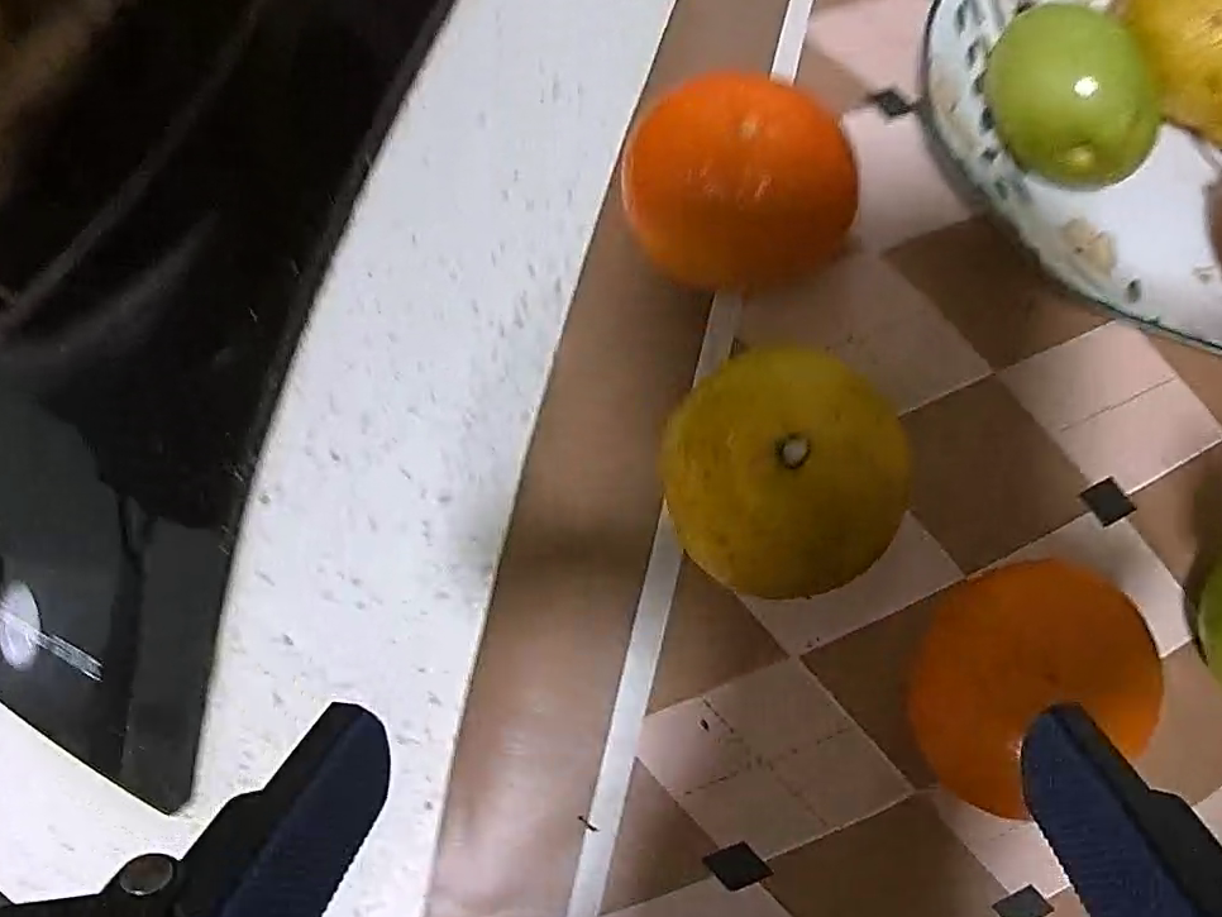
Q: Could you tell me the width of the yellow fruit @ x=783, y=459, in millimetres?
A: 54
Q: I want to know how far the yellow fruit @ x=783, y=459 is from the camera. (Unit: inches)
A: 5.8
